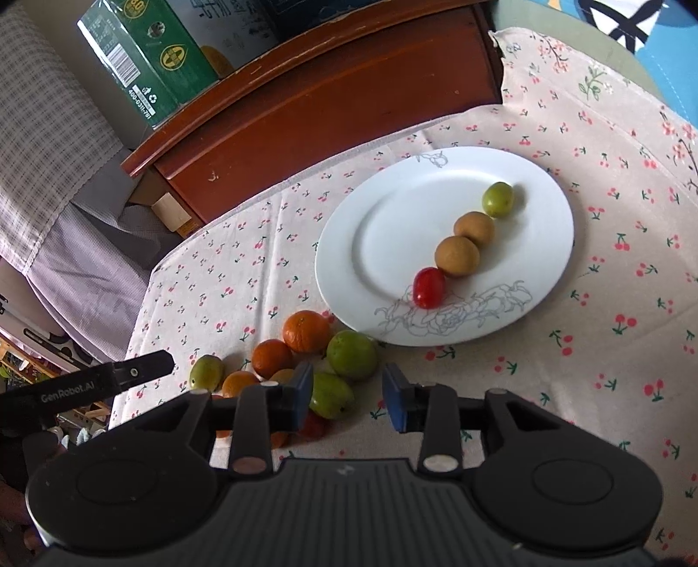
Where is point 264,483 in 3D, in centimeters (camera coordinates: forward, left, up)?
(5.1, 1.5, -3.5)

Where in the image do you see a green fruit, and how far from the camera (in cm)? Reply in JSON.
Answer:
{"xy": [497, 199], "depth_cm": 20.7}

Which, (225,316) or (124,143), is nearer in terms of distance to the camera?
(225,316)

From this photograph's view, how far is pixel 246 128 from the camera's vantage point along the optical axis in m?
0.33

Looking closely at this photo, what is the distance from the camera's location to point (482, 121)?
0.30 meters

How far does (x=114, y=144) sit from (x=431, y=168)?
0.67 metres

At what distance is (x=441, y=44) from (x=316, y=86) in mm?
148

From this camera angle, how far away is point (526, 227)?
20.1 centimetres

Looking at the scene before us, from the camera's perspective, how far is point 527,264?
0.18 metres

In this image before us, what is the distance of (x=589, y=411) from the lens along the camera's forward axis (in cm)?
12.2

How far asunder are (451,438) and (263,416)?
0.150 ft

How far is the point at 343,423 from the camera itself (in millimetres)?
186

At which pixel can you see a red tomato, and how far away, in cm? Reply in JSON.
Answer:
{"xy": [429, 287], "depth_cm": 19.3}

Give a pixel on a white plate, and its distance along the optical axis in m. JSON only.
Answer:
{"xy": [340, 261], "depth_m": 0.260}

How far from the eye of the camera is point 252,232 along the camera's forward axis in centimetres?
37.6

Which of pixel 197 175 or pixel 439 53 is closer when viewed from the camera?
pixel 439 53

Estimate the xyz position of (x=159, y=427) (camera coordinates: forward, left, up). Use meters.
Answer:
(0.068, 0.048, -0.034)

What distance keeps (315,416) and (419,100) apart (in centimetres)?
34.2

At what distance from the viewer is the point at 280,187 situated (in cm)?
39.3

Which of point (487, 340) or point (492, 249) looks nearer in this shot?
point (487, 340)
